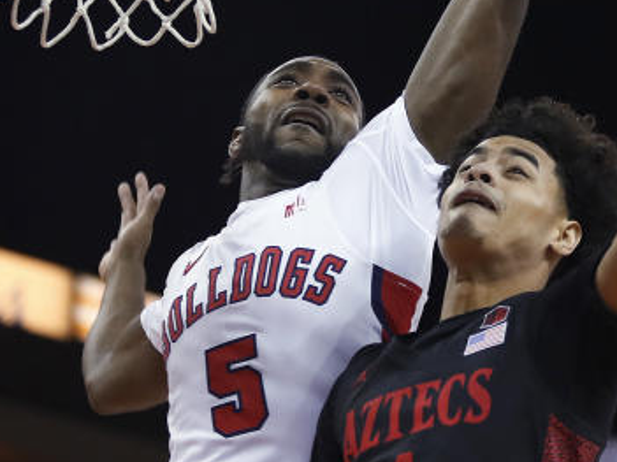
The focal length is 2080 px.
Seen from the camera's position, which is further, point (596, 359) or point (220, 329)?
point (220, 329)

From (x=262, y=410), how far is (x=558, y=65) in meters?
11.9

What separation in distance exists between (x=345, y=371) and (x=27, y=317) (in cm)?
1483

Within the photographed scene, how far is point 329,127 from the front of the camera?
4079 mm

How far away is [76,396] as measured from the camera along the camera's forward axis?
1915 centimetres

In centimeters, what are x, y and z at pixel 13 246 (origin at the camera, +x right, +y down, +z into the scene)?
(-252, 14, 1812)

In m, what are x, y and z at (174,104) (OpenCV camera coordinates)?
(-1.02, -0.97, 16.15)

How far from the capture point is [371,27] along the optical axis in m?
15.1

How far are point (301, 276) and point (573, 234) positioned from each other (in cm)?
52

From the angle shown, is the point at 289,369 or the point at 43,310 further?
the point at 43,310

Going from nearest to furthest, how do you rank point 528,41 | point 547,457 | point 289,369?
point 547,457
point 289,369
point 528,41

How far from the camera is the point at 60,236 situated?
18.3 metres

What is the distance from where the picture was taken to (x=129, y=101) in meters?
16.2

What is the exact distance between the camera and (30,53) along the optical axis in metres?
16.1

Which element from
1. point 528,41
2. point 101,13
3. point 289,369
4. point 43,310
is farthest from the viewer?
point 43,310

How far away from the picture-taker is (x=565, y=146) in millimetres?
3401

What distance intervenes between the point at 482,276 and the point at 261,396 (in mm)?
507

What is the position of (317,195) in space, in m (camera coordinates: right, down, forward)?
(0.02, -0.06, 3.79)

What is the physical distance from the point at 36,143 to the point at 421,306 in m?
13.8

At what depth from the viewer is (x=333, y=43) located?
15159 mm

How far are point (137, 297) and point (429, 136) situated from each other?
813 millimetres

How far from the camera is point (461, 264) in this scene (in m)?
3.27

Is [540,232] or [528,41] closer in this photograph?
[540,232]
